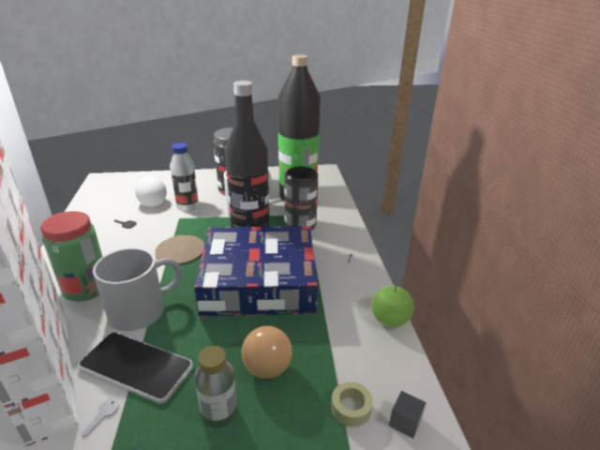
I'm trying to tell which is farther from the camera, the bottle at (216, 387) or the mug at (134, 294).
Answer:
mug
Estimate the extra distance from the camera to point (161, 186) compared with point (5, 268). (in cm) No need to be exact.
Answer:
55
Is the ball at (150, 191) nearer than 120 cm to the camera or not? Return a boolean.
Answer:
true
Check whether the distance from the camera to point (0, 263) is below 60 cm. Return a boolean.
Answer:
true
